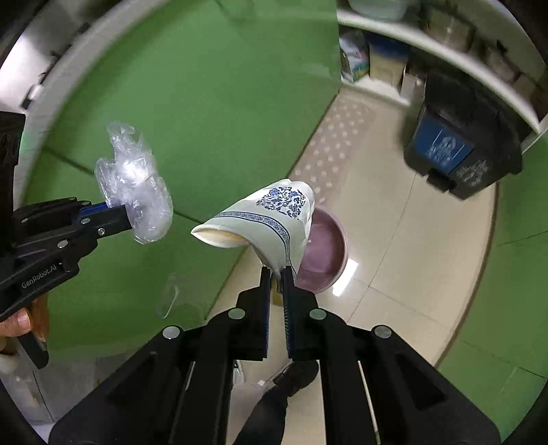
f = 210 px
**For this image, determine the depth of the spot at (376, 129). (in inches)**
30.8 inches

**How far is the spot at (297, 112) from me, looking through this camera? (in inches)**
23.6 inches

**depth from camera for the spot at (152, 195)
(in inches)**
4.3 inches

